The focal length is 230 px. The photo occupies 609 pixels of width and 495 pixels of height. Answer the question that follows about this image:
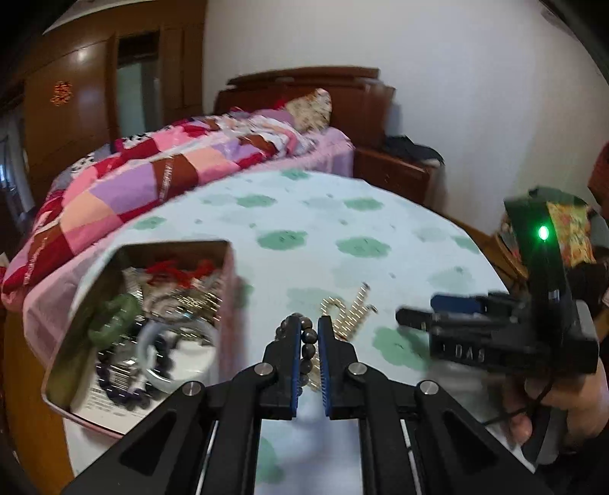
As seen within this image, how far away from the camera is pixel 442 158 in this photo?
1.309 m

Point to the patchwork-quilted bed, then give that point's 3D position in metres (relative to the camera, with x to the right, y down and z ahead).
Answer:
[152, 179], at (-0.545, -0.294, 0.659)

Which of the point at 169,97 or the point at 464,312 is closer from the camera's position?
the point at 464,312

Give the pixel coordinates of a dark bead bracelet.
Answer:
[309,343]

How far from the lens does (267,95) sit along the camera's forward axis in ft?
5.667

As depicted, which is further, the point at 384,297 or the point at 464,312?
the point at 384,297

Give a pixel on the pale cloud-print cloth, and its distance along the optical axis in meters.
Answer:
(305,213), 0.358 meters

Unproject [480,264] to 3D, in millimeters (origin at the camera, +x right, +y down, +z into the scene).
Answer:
(249, 3, 269)

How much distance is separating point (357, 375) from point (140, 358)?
15.5cm

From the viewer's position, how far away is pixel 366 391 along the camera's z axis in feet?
0.220

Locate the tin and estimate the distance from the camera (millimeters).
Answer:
(228,267), 199 millimeters

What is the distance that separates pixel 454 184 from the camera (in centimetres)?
138.9

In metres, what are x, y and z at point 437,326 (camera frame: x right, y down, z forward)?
(0.087, 0.043, 0.134)

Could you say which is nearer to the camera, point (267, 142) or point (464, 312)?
point (464, 312)

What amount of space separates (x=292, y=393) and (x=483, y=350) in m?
0.109

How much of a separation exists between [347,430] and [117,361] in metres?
0.193

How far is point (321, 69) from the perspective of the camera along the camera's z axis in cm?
137.9

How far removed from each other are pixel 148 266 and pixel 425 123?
5.824 ft

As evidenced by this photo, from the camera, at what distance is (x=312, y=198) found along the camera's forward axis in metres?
0.396

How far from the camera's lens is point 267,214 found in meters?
0.352

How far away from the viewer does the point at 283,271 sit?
0.263 m
